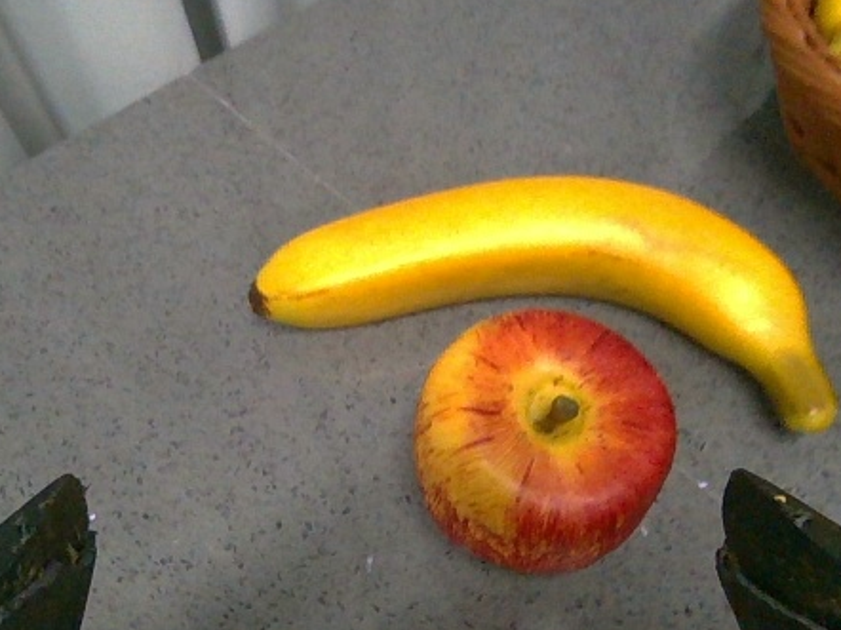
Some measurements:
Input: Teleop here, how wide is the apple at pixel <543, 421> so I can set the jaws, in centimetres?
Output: Around 6.3 centimetres across.
